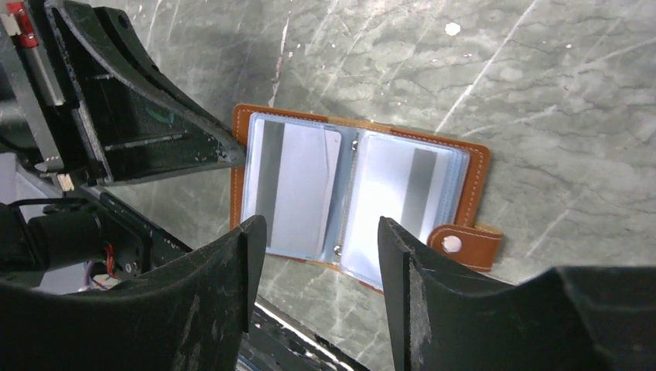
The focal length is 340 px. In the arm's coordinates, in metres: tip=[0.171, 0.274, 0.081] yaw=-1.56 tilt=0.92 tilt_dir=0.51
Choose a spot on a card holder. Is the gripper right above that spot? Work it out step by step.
Card holder: pixel (336, 173)
Spot straight below the gripper: (382, 205)
Gap right in the picture ≈ -0.030 m
Gap up in the picture ≈ 0.019 m
Picture right, in the arm's axes = (cos(yaw), sin(yaw)) = (cos(-1.56), sin(-1.56)) = (0.011, -1.000)
Picture up, in the arm's axes = (-sin(yaw), cos(yaw)) = (1.000, 0.011)
Move = gap right × picture right + gap up × picture up = -0.030 × (0.011, -1.000) + 0.019 × (1.000, 0.011) = (0.019, 0.030) m
Goal = tip + move = (0.171, 0.274) + (0.019, 0.030) = (0.190, 0.304) m
Length of the move = √(0.019² + 0.030²) = 0.036 m
Lined up (within 0.02 m)? 0.036 ≥ 0.02, so no
